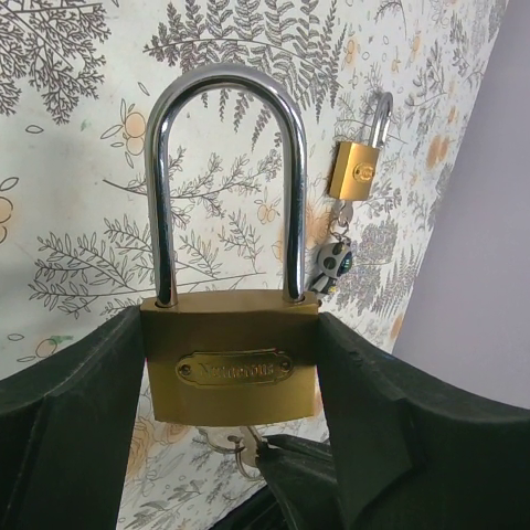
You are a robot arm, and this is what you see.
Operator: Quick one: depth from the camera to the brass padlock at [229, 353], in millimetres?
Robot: 138 mm
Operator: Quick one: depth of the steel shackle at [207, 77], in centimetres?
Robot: 11.2 cm
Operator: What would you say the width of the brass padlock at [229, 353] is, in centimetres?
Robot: 4.6 cm
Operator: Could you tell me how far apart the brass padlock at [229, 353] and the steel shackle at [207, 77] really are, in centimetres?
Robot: 8.1 cm
